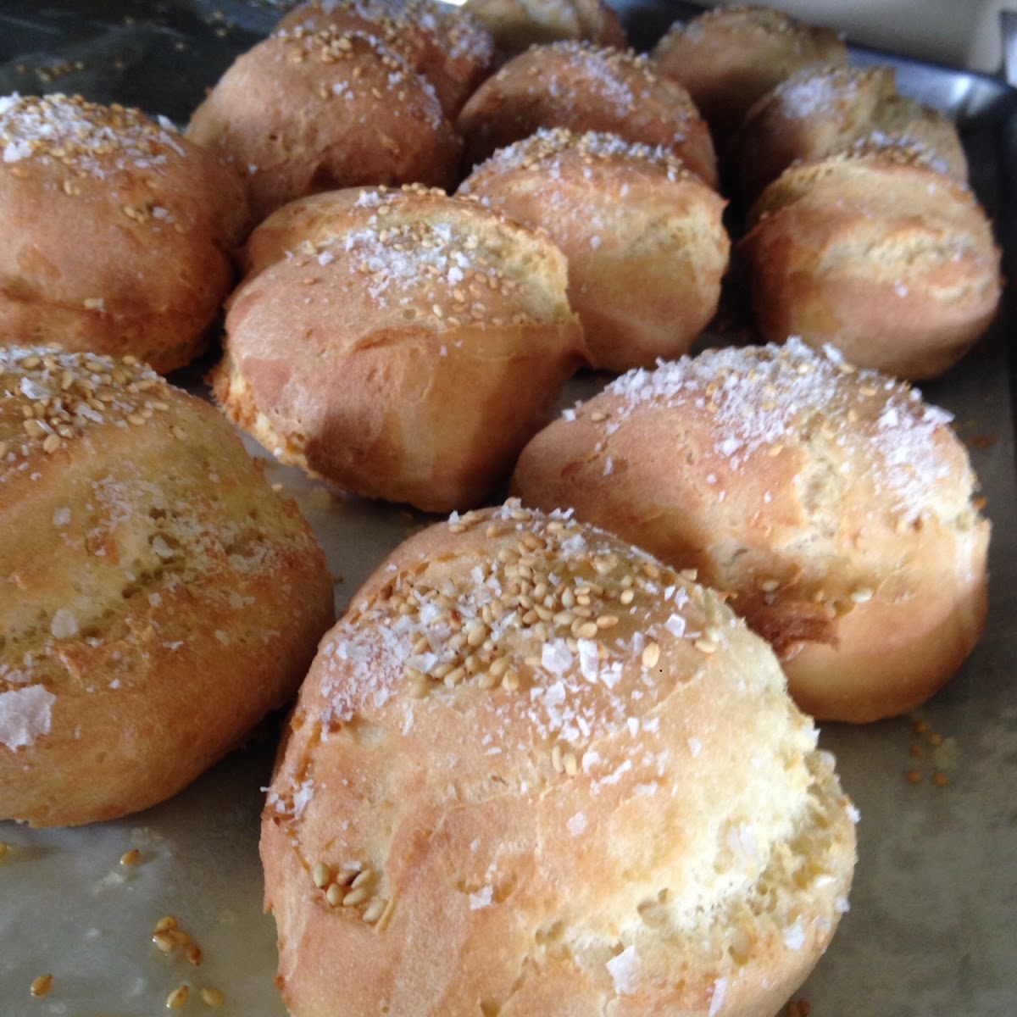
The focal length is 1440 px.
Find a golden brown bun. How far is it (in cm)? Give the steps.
Position in the image: (789, 510)
Endpoints: (590, 401), (980, 620)
Span in pixels = √((980 − 590)² + (620 − 401)²) = 447 px
Real span ≈ 6.8 cm
Depth = focal length × real span / span in pixels = 1440 × 6.8 / 447 = 21.9 cm
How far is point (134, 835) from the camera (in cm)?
20.3
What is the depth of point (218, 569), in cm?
20.7
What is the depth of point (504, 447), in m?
0.250
